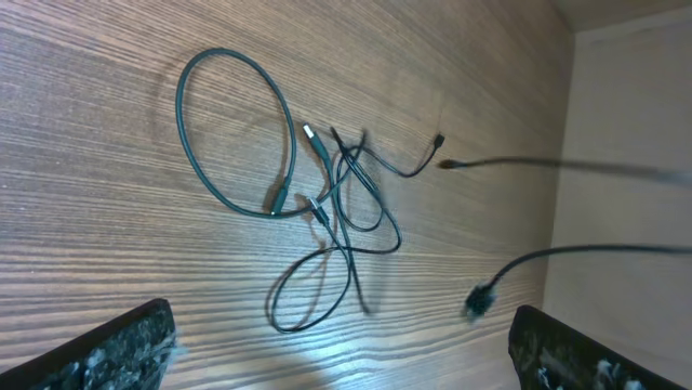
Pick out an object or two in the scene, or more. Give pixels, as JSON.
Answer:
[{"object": "thin black cord", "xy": [345, 244]}, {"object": "grey-green cord", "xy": [279, 200]}]

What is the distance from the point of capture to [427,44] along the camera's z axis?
44.6cm

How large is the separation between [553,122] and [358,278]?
601 millimetres

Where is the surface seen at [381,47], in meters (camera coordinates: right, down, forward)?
(0.039, -0.167, 0.393)

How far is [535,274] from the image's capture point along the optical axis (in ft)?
2.403

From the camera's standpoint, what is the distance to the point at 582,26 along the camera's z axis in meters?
0.765

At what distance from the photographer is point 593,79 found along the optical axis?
0.769 m

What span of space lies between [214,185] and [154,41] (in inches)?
4.39

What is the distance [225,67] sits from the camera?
281 millimetres

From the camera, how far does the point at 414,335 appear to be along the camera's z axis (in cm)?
47.1

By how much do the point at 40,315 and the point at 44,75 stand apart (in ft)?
0.486

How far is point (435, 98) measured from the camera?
1.520 feet

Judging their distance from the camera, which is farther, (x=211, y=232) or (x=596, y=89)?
(x=596, y=89)

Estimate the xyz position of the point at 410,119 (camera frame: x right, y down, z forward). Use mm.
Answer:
(79, -94, 433)

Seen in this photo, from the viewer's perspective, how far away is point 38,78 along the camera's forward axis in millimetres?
208

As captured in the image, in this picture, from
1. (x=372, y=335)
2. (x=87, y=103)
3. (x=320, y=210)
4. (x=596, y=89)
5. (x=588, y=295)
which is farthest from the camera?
(x=596, y=89)

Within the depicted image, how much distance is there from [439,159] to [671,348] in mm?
567

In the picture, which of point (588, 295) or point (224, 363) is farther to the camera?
point (588, 295)
